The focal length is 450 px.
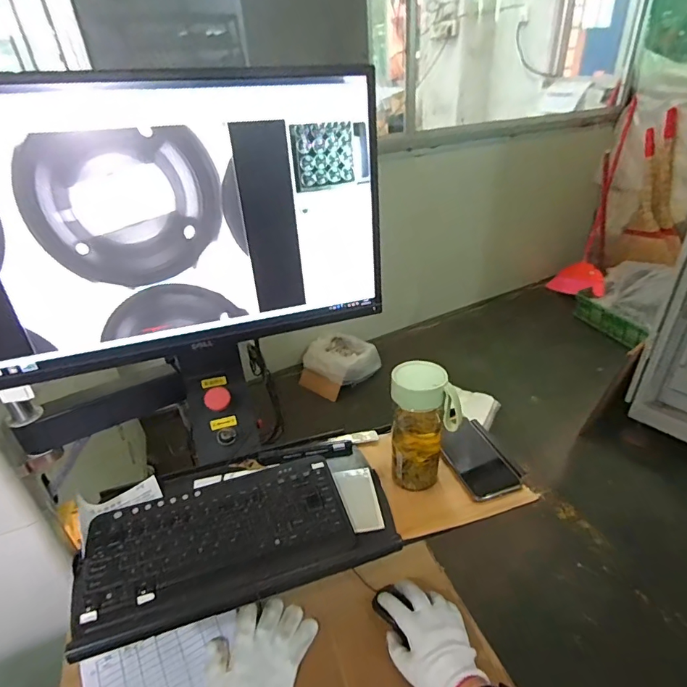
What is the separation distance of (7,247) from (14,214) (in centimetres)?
3.8

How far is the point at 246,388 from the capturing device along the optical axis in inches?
30.87

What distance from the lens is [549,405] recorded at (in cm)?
204.1

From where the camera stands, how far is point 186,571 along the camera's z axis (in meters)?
0.509

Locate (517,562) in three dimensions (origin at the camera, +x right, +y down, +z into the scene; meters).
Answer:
(0.560, 0.706, 1.371)

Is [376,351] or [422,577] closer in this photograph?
[422,577]

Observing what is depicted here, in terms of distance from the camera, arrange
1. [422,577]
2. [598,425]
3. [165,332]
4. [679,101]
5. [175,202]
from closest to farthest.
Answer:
[175,202] → [165,332] → [422,577] → [598,425] → [679,101]

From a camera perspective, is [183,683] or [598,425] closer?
[183,683]

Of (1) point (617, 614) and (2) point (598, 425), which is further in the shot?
(2) point (598, 425)

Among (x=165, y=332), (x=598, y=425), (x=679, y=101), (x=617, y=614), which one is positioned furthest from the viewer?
(x=679, y=101)

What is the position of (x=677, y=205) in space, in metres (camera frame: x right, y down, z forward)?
(1.697, -0.697, 2.260)

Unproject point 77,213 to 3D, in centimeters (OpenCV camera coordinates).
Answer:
(-30.2, -14.6, 52.7)

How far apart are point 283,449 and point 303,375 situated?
144.6 centimetres

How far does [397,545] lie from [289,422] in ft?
5.007

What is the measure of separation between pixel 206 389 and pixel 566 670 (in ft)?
4.271

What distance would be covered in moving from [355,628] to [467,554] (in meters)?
0.926

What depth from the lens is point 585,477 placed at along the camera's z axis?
167.1 cm

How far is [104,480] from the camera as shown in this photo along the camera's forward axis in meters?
1.354

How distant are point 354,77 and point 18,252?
0.445m

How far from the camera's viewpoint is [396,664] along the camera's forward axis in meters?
0.560

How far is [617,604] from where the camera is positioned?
4.010ft

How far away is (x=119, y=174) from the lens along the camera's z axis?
0.528 m

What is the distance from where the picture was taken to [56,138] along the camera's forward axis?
49.7cm
